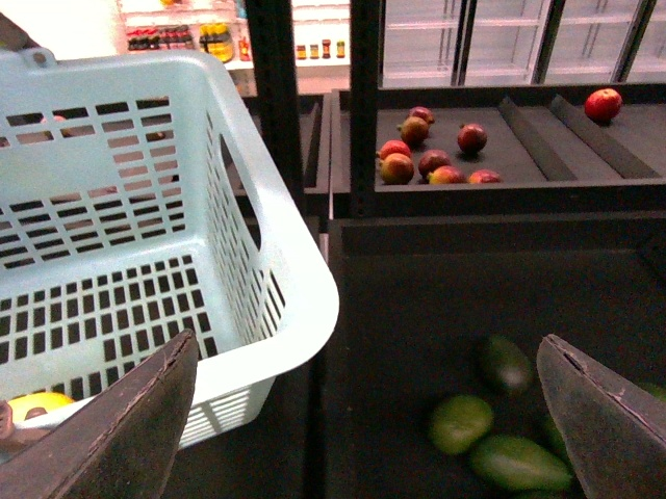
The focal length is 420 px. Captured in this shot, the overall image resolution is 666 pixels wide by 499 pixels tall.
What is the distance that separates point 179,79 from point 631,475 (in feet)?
1.197

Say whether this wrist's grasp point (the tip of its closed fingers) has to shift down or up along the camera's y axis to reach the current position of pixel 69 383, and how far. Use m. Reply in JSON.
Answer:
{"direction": "down", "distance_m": 0.087}

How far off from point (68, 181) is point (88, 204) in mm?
30

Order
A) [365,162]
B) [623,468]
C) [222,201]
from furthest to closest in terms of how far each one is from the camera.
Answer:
[365,162]
[222,201]
[623,468]

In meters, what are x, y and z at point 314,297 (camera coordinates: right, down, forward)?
(-0.009, 0.021, 0.200)

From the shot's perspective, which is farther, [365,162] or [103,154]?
[365,162]

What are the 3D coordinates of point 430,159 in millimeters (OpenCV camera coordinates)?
(229, -225, 978)

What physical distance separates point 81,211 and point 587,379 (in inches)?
16.65

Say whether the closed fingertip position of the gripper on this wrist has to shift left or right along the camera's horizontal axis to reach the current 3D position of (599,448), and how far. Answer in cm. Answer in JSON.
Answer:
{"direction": "right", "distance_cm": 4.4}

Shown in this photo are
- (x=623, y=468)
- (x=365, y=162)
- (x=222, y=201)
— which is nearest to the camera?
(x=623, y=468)

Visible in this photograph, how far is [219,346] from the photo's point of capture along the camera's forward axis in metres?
0.374

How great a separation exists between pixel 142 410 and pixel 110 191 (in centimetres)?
36.7

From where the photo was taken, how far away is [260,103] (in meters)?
0.428

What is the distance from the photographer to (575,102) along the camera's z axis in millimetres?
1056

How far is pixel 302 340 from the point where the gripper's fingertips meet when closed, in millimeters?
87

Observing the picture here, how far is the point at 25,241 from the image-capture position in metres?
0.376

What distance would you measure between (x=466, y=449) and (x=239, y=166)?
0.401 metres

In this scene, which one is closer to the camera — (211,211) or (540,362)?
(540,362)

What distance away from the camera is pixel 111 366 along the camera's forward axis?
359mm

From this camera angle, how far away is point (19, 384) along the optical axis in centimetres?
34.5

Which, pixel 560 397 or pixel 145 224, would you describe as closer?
pixel 560 397

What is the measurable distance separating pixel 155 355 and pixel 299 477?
0.385 m

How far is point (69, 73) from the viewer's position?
301 millimetres

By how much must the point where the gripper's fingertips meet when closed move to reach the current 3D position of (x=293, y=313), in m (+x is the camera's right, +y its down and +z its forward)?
(-0.027, 0.006, 0.101)

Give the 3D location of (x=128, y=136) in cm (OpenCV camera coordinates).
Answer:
(-17.4, -10.0, 35.0)

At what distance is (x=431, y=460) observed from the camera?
47.4 centimetres

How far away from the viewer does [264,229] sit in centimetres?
24.5
